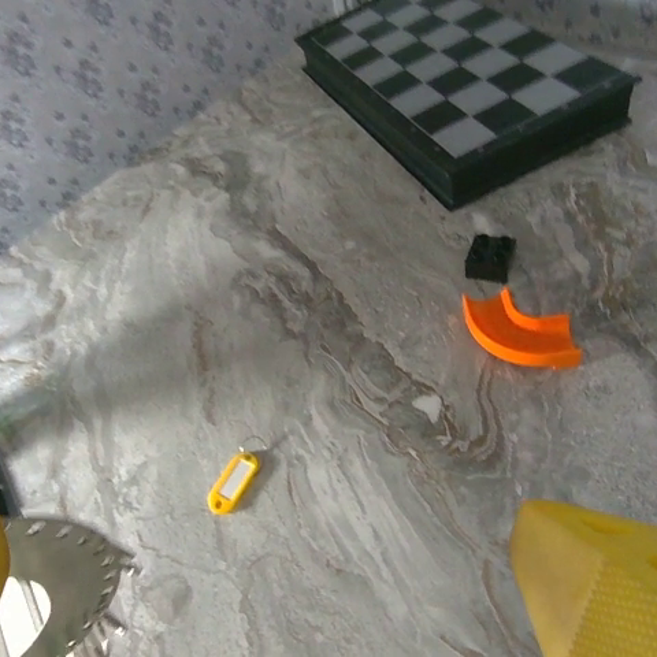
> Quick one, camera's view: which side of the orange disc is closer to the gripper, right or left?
left
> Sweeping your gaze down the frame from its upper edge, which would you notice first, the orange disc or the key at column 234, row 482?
the orange disc
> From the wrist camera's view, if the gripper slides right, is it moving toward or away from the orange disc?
toward
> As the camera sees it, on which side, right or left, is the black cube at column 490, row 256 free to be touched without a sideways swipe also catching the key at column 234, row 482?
right
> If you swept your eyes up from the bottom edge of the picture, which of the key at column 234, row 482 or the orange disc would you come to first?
the key
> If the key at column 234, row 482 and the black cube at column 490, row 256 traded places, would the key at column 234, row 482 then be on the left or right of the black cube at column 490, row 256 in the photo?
right
